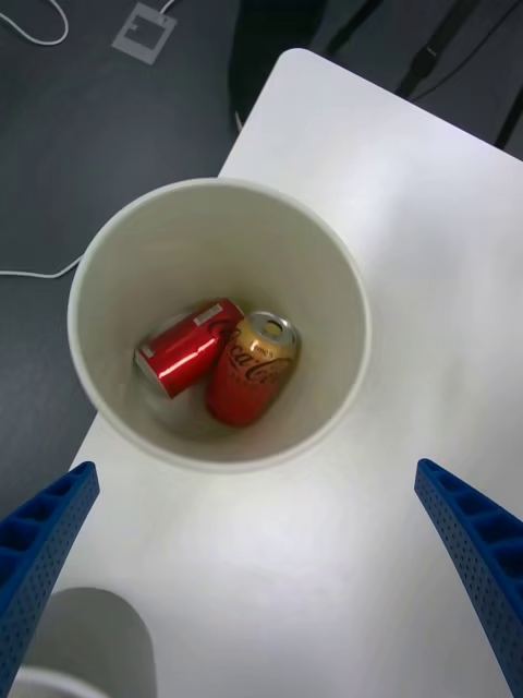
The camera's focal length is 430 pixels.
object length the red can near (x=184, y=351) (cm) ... 12
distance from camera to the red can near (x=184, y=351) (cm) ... 43
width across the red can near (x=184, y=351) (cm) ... 6
